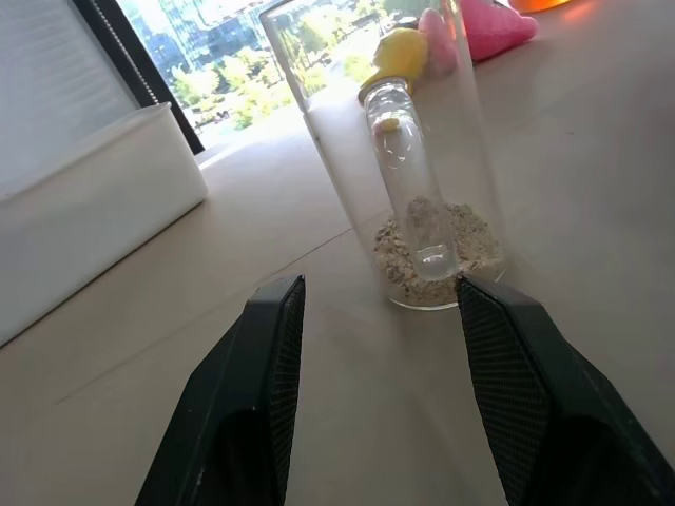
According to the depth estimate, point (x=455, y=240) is 157 millimeters from the camera.
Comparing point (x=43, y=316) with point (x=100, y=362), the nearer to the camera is point (x=100, y=362).
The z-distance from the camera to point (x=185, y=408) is 62 millimeters.
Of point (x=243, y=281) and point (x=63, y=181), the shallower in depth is point (x=243, y=281).
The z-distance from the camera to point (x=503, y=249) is 169 millimeters.
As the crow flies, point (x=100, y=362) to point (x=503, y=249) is 234 millimeters.
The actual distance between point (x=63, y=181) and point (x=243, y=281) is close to 167 millimeters.
